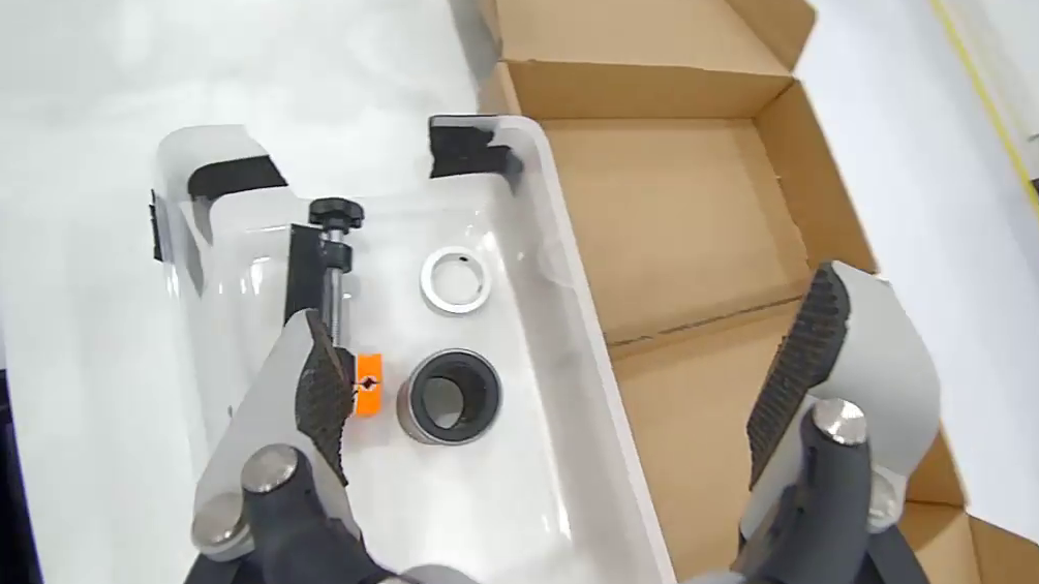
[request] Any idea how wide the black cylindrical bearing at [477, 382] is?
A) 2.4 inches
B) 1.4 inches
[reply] A)
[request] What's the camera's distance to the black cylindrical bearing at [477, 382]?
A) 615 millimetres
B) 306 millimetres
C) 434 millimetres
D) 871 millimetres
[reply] B)
